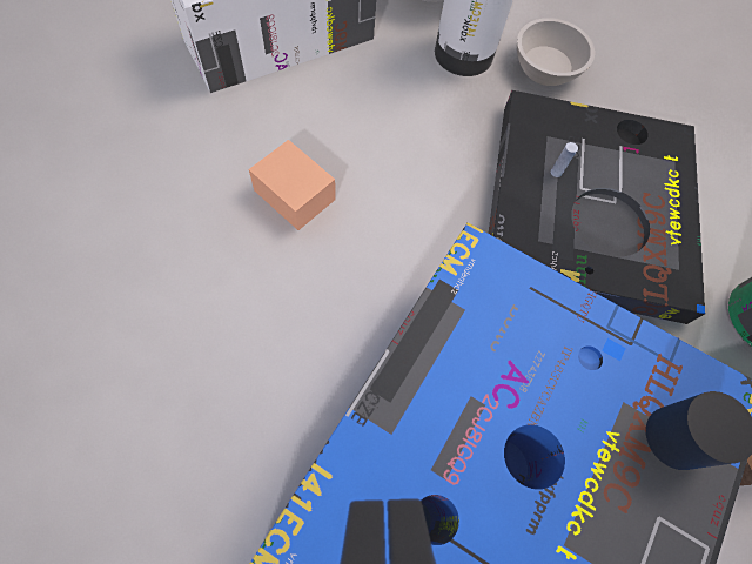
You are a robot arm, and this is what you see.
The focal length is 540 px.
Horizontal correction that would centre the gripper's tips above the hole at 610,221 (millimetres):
237 millimetres
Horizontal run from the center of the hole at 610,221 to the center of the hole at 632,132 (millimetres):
79 millimetres
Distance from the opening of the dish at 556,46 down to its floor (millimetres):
17 millimetres
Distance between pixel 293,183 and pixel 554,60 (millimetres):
239 millimetres
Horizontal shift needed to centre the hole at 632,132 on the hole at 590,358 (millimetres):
199 millimetres
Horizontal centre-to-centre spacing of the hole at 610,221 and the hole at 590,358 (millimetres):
121 millimetres
